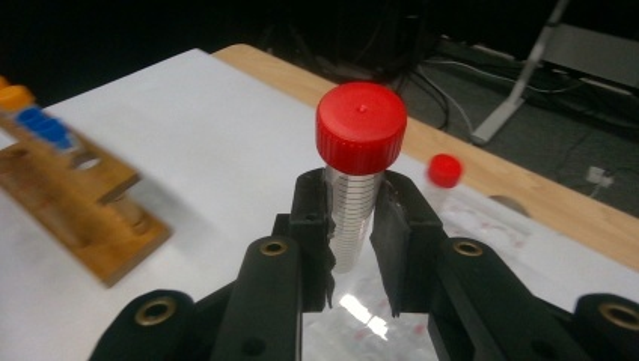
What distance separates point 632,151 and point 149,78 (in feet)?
5.730

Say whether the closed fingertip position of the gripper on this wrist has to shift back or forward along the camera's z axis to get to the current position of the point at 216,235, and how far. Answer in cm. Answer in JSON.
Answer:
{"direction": "forward", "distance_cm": 20.0}

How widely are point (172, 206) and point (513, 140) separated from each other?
1429 mm

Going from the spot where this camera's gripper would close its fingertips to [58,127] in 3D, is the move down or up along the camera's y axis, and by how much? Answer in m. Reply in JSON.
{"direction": "up", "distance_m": 0.044}

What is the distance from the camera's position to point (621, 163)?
1.277 metres

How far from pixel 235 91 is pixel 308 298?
0.451m

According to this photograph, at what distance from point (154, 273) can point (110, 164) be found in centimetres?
10.0

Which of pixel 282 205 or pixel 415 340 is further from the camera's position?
pixel 282 205

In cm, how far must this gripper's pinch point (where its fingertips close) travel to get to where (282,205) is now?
23.0

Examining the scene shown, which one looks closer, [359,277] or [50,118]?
[359,277]

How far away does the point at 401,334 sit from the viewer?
0.186m

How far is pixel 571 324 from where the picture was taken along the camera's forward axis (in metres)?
0.058

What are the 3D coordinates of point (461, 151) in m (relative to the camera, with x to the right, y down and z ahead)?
(0.187, -0.038, 0.428)

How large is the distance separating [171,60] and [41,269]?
0.383 meters

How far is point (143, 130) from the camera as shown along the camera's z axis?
42.0cm

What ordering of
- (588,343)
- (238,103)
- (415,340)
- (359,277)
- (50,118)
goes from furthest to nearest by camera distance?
(238,103) > (50,118) > (359,277) > (415,340) > (588,343)

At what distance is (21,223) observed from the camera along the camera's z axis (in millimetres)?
318

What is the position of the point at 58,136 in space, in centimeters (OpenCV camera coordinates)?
(-18.8, -3.2, 23.4)

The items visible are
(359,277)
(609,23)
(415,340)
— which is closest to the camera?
(415,340)

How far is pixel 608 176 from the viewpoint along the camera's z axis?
1213 millimetres

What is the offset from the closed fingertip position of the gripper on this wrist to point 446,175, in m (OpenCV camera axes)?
(0.067, -0.009, 0.082)

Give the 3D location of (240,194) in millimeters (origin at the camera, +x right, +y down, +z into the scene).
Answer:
(-83, 16, 348)

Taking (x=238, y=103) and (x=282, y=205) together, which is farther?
(x=238, y=103)

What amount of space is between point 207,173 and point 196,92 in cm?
17.5

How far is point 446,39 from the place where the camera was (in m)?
2.008

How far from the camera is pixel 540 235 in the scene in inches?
12.52

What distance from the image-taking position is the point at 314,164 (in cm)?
38.0
